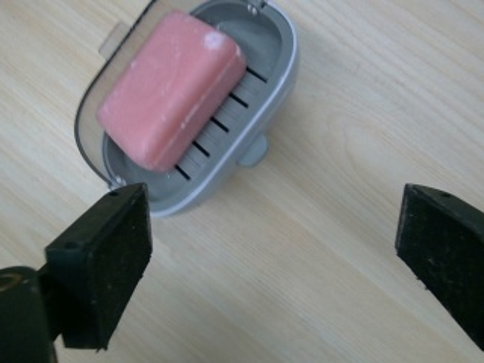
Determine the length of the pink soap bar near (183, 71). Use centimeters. Approximately 7.4 cm.
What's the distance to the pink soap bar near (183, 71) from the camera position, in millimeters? Approximately 159 mm.
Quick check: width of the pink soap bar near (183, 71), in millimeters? Approximately 47 mm.
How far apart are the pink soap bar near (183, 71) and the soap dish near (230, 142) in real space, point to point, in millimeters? Approximately 43 mm.
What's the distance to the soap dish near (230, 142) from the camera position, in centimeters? Approximately 17.7 cm.
